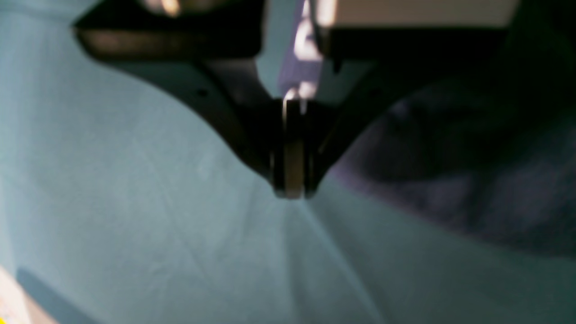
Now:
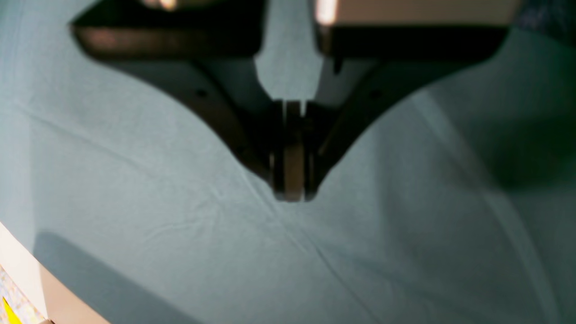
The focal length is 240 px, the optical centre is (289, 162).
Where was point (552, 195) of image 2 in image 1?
[395, 311]
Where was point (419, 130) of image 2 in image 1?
[308, 253]
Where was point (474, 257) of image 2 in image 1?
out of view
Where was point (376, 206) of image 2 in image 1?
[281, 301]
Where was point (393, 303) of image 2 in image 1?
out of view
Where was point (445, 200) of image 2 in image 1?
[326, 303]
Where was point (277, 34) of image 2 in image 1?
[208, 165]
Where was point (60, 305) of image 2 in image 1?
out of view
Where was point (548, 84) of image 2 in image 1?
[391, 239]
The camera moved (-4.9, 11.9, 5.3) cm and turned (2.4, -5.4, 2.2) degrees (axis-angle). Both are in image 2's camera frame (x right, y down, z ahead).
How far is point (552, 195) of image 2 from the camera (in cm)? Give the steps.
Same point in image 1: (395, 311)
Lens distortion: small
Corrected for the turn = (395, 311) rotated by (-2.4, 5.4, -2.2) degrees = (433, 328)
Disparity in y = 328 − 195 = 133 px
Pixels from centre = 328 − 162 = 166 px
Depth = (focal length × move down − pixels from centre × move ahead) / disparity = (240 × 11.9 − 166 × 5.3) / 133 = (2856 − 879.8) / 133 = 1976.2 / 133 = 14.9 cm
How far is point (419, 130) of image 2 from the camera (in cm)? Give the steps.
Same point in image 1: (308, 253)
Lens distortion: small
Corrected for the turn = (308, 253) rotated by (-2.4, 5.4, -2.2) degrees = (335, 265)
Disparity in y = 265 − 130 = 135 px
Pixels from centre = 265 − 162 = 103 px
Depth = (focal length × move down − pixels from centre × move ahead) / disparity = (240 × 11.9 − 103 × 5.3) / 135 = (2856 − 545.9) / 135 = 2310.1 / 135 = 17.1 cm
